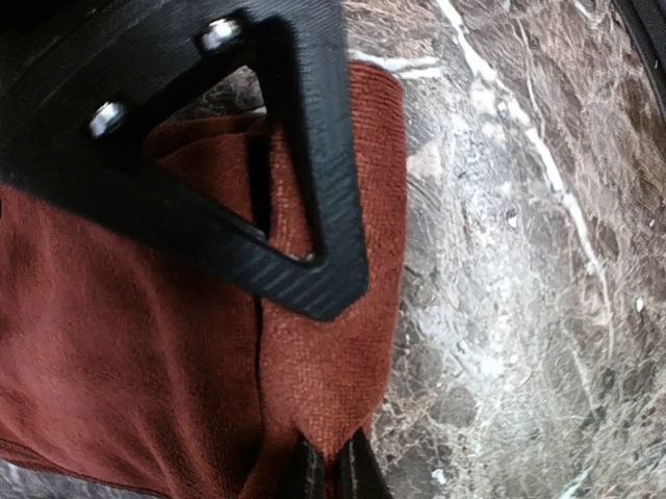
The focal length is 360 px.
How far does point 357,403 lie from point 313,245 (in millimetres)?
41

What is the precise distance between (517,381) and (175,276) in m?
0.120

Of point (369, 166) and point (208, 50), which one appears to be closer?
point (208, 50)

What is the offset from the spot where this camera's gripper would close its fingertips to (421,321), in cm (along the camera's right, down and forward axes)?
(2.9, -3.1, 1.9)

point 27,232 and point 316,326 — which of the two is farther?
point 27,232

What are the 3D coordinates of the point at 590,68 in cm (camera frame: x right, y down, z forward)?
(11.2, -7.7, 10.7)

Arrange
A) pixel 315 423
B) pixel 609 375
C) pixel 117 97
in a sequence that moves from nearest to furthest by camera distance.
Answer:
pixel 117 97 < pixel 315 423 < pixel 609 375

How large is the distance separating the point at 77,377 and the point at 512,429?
16.4 cm

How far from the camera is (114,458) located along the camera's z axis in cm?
11.1

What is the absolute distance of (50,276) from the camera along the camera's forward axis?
10.7 centimetres

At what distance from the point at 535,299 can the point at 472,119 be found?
0.066m

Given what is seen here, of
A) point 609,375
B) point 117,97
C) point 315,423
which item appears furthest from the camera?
point 609,375

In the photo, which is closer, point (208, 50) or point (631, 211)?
point (208, 50)

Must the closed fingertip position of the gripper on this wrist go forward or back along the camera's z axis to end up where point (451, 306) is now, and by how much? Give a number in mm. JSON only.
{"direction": "forward", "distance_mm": 18}

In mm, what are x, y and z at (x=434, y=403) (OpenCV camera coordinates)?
(37, 52, 110)

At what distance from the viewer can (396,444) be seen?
11.1 centimetres

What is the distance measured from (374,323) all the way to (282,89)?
0.058 m

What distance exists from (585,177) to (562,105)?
2.9cm

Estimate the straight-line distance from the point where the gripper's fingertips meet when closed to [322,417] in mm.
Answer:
21

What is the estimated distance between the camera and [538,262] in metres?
0.108

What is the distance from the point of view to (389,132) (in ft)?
0.272

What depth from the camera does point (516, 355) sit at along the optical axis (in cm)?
10.8

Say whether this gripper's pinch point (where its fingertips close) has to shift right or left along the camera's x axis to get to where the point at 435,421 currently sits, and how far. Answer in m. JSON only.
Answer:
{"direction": "right", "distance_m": 0.036}

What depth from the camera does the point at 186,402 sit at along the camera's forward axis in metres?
0.100

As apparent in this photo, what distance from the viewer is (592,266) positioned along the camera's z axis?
106 millimetres

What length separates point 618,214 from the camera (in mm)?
105

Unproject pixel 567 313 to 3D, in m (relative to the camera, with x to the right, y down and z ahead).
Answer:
(0.088, 0.023, 0.107)
